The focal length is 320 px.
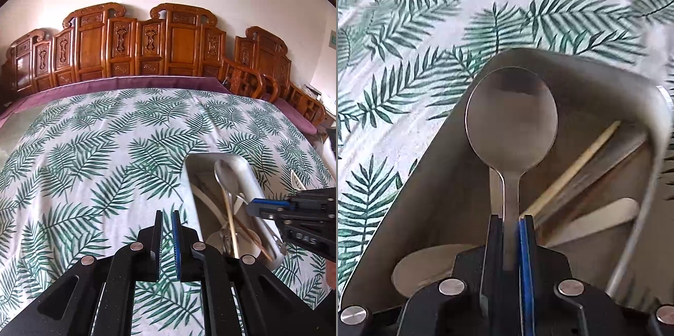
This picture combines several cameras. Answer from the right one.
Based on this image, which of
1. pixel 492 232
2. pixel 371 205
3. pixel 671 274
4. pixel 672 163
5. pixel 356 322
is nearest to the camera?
pixel 356 322

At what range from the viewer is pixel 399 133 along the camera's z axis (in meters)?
0.259

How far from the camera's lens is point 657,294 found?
0.535 ft

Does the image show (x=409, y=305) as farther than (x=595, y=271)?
No

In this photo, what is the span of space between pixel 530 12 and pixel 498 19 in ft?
0.112

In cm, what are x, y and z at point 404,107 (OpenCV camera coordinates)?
(-9.3, -5.4, 27.3)

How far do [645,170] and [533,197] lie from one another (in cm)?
7.7

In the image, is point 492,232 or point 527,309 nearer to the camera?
point 527,309

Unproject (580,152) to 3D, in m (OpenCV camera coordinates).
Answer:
(0.051, -0.011, 0.212)

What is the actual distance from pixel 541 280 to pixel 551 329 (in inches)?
0.68

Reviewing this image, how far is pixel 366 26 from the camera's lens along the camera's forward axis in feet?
1.187

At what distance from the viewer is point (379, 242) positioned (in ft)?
0.530

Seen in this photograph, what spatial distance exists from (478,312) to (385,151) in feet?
0.683

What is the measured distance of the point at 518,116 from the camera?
14.2 cm

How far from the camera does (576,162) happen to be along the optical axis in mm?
196

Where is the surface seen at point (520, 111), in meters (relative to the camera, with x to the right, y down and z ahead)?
(0.007, -0.025, 0.142)

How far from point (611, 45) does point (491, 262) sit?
0.233 meters

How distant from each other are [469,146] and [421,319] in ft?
0.494

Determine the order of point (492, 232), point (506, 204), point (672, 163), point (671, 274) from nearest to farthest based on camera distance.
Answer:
1. point (492, 232)
2. point (506, 204)
3. point (671, 274)
4. point (672, 163)

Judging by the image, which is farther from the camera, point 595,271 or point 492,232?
point 595,271

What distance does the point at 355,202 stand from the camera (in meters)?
0.238

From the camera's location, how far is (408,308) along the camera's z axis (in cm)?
7.2

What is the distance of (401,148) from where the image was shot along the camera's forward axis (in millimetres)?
252
